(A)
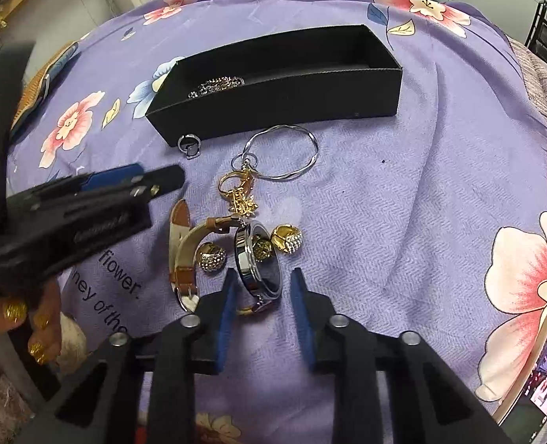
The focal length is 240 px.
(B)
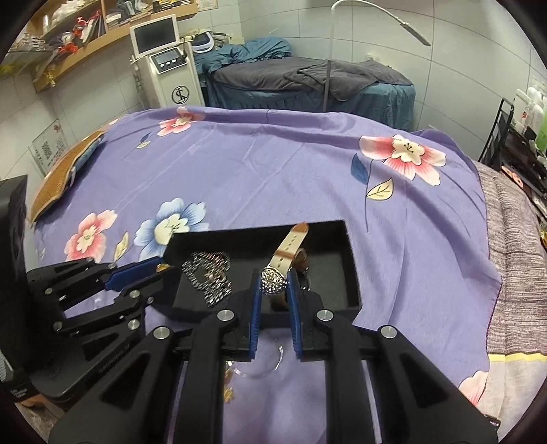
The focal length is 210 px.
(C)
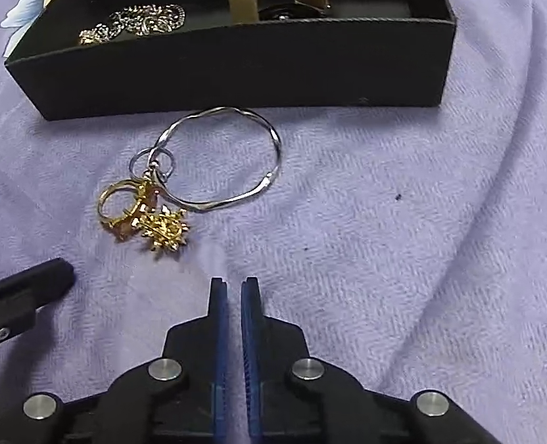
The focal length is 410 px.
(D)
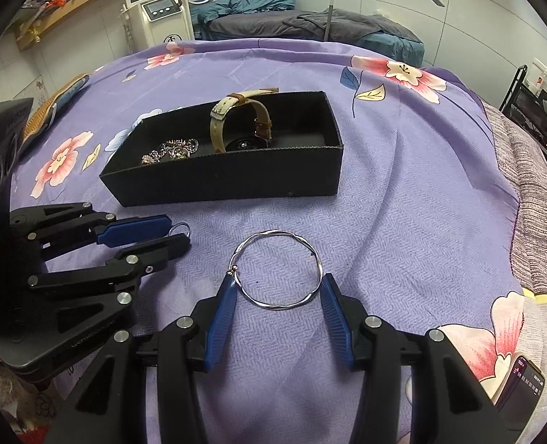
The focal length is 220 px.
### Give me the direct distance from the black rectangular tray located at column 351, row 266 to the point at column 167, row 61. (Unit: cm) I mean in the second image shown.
The real-world distance between the black rectangular tray located at column 351, row 266 and the point at column 167, row 61 is approximately 154.6 centimeters.

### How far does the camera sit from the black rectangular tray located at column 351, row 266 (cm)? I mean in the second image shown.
The black rectangular tray located at column 351, row 266 is at a depth of 17.0 centimeters.

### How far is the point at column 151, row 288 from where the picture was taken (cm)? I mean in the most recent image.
From where the picture was taken, the point at column 151, row 288 is about 12.9 centimeters away.

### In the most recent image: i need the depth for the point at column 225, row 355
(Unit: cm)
The z-distance from the camera to the point at column 225, row 355 is 10.1 centimeters.

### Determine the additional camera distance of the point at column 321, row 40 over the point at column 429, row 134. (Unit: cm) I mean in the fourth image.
Relative to the camera, the point at column 321, row 40 is deeper than the point at column 429, row 134 by 42.6 centimeters.

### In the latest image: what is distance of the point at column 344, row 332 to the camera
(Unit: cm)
Along the camera's viewing axis, the point at column 344, row 332 is 7.2 centimeters out.

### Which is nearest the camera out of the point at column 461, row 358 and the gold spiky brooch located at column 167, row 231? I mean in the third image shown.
In the comparison between the point at column 461, row 358 and the gold spiky brooch located at column 167, row 231, the closer to the camera is the point at column 461, row 358.

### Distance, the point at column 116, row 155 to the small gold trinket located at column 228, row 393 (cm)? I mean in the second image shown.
The Euclidean distance from the point at column 116, row 155 to the small gold trinket located at column 228, row 393 measures 67.4 centimeters.

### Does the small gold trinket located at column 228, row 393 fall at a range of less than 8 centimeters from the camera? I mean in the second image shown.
No.

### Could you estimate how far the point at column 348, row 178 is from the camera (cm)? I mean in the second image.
The picture puts the point at column 348, row 178 at a depth of 29.9 centimeters.

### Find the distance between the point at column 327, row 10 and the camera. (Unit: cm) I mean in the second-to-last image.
The estimated depth of the point at column 327, row 10 from the camera is 18.7 centimeters.

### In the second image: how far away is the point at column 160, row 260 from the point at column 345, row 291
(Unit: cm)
The vector from the point at column 345, row 291 to the point at column 160, row 260 has a length of 17.6 centimeters.

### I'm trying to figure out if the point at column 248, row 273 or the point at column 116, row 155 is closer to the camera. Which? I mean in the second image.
Between the point at column 248, row 273 and the point at column 116, row 155, the one closer to the camera is the point at column 248, row 273.

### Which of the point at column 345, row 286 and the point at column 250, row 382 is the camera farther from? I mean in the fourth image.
Between the point at column 345, row 286 and the point at column 250, row 382, the object deeper in the scene is the point at column 345, row 286.

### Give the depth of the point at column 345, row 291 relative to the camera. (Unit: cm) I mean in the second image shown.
Along the camera's viewing axis, the point at column 345, row 291 is 19.1 centimeters out.

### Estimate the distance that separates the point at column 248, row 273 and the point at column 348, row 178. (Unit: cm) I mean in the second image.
A string stretched from the point at column 248, row 273 to the point at column 348, row 178 would measure 20.1 centimeters.

